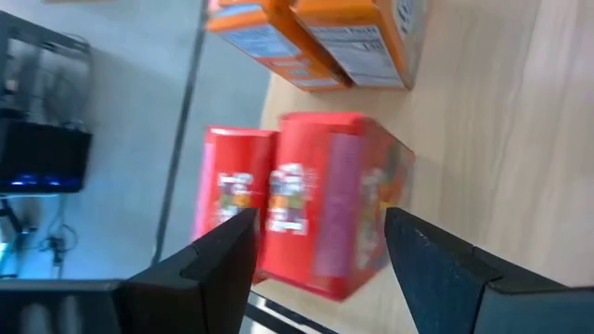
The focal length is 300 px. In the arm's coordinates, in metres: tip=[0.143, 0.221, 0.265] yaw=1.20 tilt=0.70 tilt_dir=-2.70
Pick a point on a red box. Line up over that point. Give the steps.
Red box: pixel (341, 176)
Spot straight below the gripper: (327, 221)
Error right in the image ≈ 0.005 m
Error up in the image ≈ 0.016 m
Image right, in the arm's axes = (cos(yaw), sin(yaw)) = (cos(1.20), sin(1.20)) = (0.362, 0.932)
Image up, in the arm's axes = (-sin(yaw), cos(yaw)) = (-0.932, 0.362)
Move = error right × image right + error up × image up = 0.005 × (0.362, 0.932) + 0.016 × (-0.932, 0.362) = (-0.013, 0.010) m
Target = tip + move = (0.143, 0.221) + (-0.013, 0.010) = (0.130, 0.231) m
Length of the move = √((-0.013)² + 0.010²) = 0.016 m
Lined up to begin with (within 0.02 m)? 0.016 < 0.02, so yes
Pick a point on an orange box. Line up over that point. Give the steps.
Orange box: pixel (369, 31)
Spot straight below the gripper: (327, 221)
Error right in the image ≈ 0.008 m
Error up in the image ≈ 0.087 m
Image right, in the arm's axes = (cos(yaw), sin(yaw)) = (cos(1.20), sin(1.20)) = (0.362, 0.932)
Image up, in the arm's axes = (-sin(yaw), cos(yaw)) = (-0.932, 0.362)
Move = error right × image right + error up × image up = 0.008 × (0.362, 0.932) + 0.087 × (-0.932, 0.362) = (-0.078, 0.039) m
Target = tip + move = (0.143, 0.221) + (-0.078, 0.039) = (0.065, 0.260) m
Length of the move = √((-0.078)² + 0.039²) = 0.087 m
Lined up to begin with (within 0.02 m)? 0.087 ≥ 0.02, so no
